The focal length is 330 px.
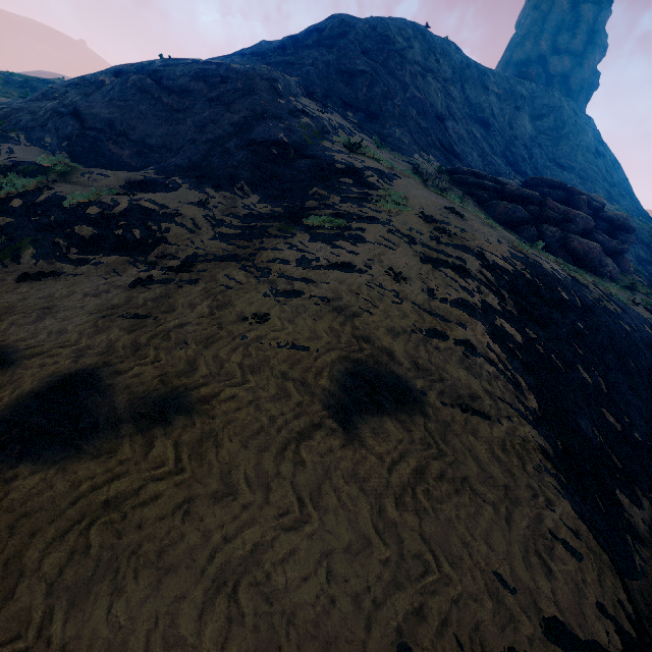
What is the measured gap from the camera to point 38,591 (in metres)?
2.42

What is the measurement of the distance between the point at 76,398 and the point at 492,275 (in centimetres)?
972

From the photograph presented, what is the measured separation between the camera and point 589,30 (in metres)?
57.7

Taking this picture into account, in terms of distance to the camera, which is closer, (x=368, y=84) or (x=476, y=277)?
(x=476, y=277)

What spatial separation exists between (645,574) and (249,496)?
21.4ft

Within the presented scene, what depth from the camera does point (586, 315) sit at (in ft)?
35.3

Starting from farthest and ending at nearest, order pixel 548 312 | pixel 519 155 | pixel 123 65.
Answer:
pixel 519 155, pixel 123 65, pixel 548 312

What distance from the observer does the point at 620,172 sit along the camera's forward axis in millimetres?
59531

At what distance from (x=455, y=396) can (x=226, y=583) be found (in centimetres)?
390

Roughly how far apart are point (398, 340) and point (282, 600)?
4174 millimetres

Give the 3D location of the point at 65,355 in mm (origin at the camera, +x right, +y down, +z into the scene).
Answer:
(-3855, 430, 4828)

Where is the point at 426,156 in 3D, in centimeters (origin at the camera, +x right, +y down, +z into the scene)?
(721, -1219, 2344)

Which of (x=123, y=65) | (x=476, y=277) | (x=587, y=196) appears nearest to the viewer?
(x=476, y=277)

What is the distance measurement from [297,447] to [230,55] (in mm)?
39520

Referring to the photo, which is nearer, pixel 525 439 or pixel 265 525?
pixel 265 525

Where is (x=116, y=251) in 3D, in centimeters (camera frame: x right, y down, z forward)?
(-583, -209, 908)

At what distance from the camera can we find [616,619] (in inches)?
129

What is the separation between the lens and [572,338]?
30.6 feet

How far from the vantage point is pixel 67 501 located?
301 cm

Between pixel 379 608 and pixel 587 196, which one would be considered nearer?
pixel 379 608

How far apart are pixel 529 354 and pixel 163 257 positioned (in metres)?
9.51

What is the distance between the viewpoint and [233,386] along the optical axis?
4508 millimetres

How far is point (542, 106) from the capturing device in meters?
48.7
